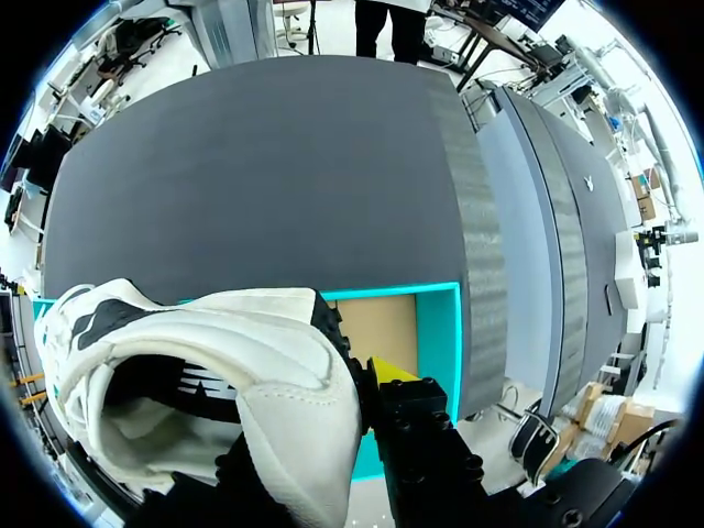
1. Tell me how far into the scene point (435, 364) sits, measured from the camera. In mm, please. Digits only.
340
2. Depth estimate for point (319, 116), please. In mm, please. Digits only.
430
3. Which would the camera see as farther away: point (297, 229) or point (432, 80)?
point (432, 80)
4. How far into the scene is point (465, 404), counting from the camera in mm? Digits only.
422
